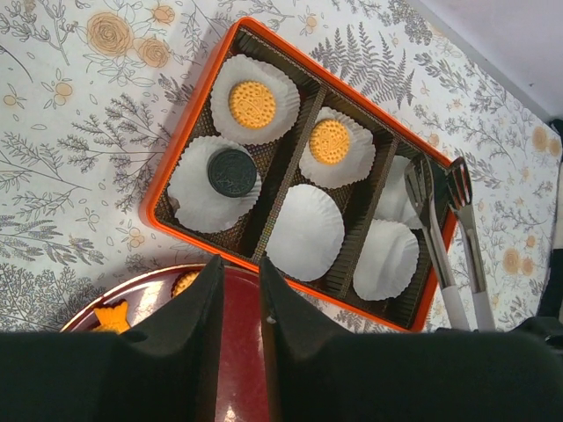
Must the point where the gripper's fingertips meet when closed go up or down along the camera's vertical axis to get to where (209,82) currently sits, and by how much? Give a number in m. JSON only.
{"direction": "up", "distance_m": 0.127}

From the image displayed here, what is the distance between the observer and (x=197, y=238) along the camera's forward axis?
1.010 feet

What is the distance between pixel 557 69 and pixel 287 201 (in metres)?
0.472

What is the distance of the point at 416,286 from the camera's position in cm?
44.5

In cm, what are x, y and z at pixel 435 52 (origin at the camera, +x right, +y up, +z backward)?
(20.5, 21.2, -52.5)

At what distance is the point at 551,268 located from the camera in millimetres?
638

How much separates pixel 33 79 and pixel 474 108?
0.548 meters

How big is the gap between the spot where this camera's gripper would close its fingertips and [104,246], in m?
0.224

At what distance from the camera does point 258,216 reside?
364mm

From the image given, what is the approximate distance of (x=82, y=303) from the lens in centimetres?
31.1

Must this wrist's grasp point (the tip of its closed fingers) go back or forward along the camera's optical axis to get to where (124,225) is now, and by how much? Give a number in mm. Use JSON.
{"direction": "forward", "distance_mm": 181}

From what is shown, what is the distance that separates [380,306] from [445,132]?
254 millimetres

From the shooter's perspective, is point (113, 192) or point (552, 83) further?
point (552, 83)

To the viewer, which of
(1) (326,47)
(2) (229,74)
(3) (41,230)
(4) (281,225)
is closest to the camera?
(3) (41,230)

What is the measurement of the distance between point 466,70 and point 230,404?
0.531 m

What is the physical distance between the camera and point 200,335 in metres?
0.081

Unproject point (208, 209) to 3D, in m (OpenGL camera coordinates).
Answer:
(-0.069, 0.001, -0.349)

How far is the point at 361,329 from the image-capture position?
0.458 meters

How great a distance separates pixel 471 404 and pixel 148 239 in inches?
13.31

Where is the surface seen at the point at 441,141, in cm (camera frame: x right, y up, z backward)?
(21.2, 9.3, -52.6)

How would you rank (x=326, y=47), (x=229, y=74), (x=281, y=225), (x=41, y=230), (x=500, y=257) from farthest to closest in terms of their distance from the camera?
(x=500, y=257), (x=326, y=47), (x=281, y=225), (x=229, y=74), (x=41, y=230)

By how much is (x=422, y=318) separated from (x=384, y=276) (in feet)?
0.197

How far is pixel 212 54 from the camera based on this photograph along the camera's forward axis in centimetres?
34.6

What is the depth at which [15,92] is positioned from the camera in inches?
11.39

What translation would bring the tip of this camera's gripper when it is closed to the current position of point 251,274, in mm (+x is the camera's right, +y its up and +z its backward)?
(-15, -42, -217)

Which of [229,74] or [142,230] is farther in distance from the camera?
[229,74]

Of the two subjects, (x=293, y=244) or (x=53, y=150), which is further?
(x=293, y=244)
